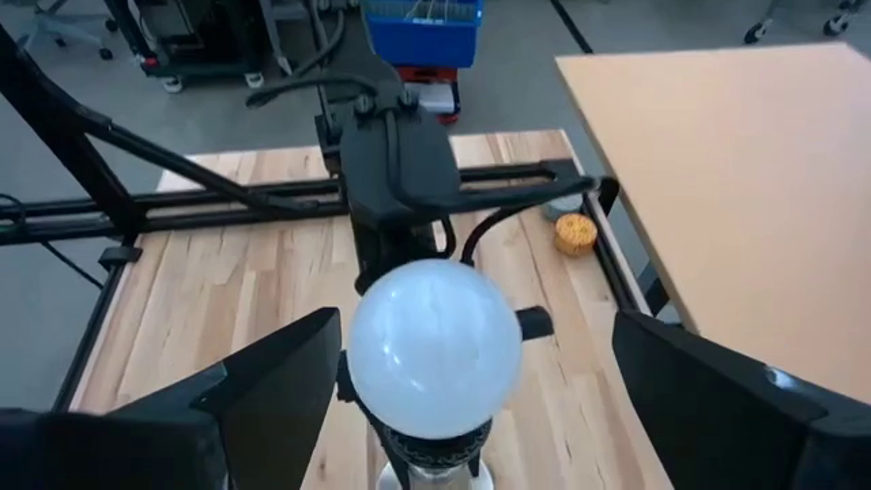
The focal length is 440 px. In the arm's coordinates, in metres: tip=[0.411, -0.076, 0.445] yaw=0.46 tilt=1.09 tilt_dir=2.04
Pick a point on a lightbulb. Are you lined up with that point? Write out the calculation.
Lightbulb: pixel (436, 349)
Spot straight below the gripper: below the image
Gap right in the image ~ -0.012 m
Gap up in the image ~ 0.021 m
Image right, in the arm's axes = (cos(yaw), sin(yaw)) = (cos(0.46), sin(0.46)) = (0.896, 0.444)
Image up, in the arm's axes = (-sin(yaw), cos(yaw)) = (-0.444, 0.896)
Move = gap right * image right + gap up * image up = -0.012 * (0.896, 0.444) + 0.021 * (-0.444, 0.896) = (-0.020, 0.013) m
Target = tip + move = (0.411, -0.076) + (-0.020, 0.013) = (0.391, -0.063) m
Length of the move = sqrt((-0.020)**2 + 0.013**2) = 0.024 m
Lined up (within 0.02 m)? 0.024 >= 0.02, so no
